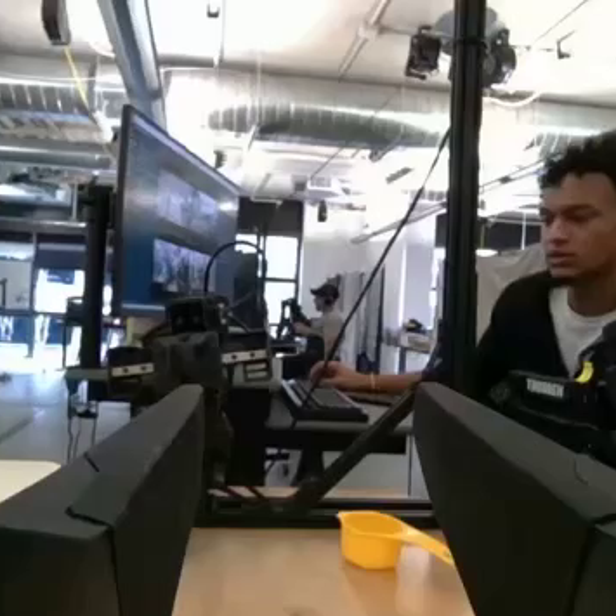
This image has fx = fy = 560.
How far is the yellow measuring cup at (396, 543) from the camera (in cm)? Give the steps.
Physical size ≈ 5.1 cm
Endpoints: (396, 519), (396, 564)
Apparent size = 564 - 519 = 45 px
Distance from the camera = focal length * physical size / apparent size = 560 * 5.1 / 45 = 63.5 cm
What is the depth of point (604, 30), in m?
3.38
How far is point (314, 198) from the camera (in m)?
5.38
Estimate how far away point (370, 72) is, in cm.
404.2
